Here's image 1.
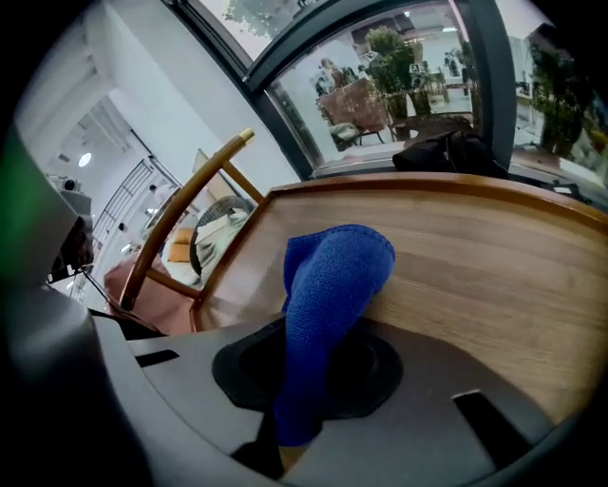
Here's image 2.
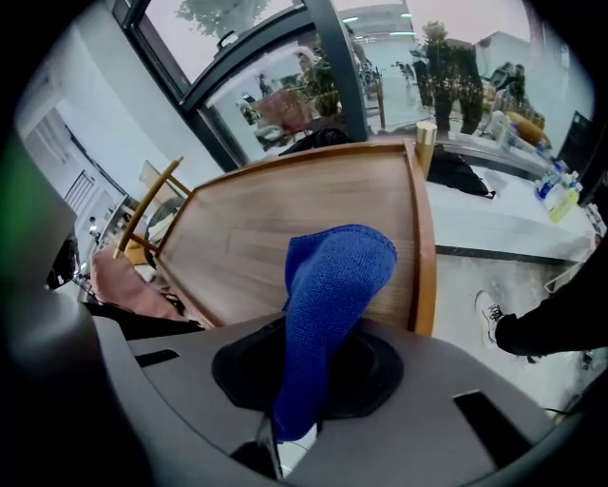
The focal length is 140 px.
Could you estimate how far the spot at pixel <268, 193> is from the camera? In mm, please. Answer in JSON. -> {"result_mm": 229}
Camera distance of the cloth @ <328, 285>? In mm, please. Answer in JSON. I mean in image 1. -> {"result_mm": 67}
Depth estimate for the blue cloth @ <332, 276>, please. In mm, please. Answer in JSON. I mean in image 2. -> {"result_mm": 68}
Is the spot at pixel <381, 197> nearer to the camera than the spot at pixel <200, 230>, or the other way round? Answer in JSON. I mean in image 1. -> {"result": "spot at pixel <381, 197>"}
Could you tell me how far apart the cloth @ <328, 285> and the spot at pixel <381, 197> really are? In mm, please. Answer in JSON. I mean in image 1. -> {"result_mm": 116}
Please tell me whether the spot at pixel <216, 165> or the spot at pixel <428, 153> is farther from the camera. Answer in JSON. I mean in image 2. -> {"result": "spot at pixel <216, 165>"}
